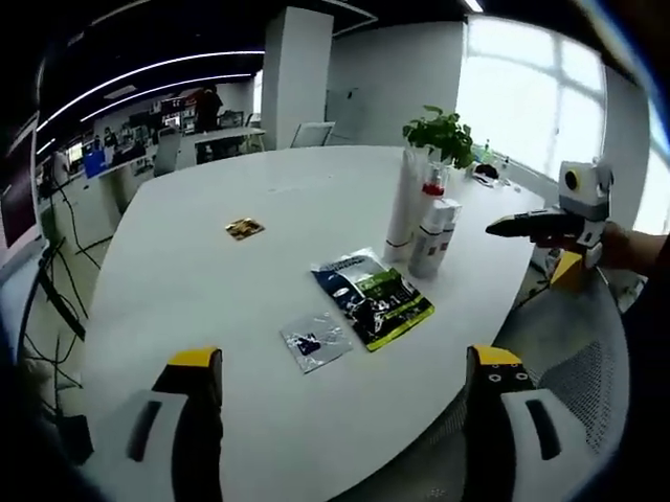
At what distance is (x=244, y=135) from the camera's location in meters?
2.04

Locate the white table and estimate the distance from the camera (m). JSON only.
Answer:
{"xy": [210, 282], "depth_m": 0.288}

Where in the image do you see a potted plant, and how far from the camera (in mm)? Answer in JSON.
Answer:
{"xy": [441, 134], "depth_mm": 842}

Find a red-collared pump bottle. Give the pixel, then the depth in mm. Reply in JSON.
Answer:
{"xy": [431, 189], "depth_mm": 311}

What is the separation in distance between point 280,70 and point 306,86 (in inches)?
17.65

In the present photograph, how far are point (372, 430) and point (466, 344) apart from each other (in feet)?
0.54

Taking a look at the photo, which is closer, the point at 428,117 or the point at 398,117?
the point at 428,117

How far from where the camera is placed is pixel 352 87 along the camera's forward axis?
2.78 m

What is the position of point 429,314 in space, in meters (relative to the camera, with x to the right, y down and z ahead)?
(0.122, 0.088, 0.276)

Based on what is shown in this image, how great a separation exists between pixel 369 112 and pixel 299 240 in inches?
124.09

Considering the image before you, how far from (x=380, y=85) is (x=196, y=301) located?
3.33 meters

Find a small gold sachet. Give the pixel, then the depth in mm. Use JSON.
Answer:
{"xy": [244, 226], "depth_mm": 420}

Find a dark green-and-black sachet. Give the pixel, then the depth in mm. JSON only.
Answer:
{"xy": [372, 297], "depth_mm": 291}

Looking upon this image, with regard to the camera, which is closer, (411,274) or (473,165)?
(411,274)

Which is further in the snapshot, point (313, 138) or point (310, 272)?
point (313, 138)

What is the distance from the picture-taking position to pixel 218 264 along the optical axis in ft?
1.06

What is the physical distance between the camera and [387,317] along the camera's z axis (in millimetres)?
266

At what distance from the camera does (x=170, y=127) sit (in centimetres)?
264.7

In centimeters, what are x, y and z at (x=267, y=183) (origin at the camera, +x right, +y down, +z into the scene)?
(-22.2, -20.4, 63.0)

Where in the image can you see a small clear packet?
(312,341)

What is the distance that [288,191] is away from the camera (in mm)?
582

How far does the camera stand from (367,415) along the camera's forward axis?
16.7 cm

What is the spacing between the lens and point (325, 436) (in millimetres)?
147
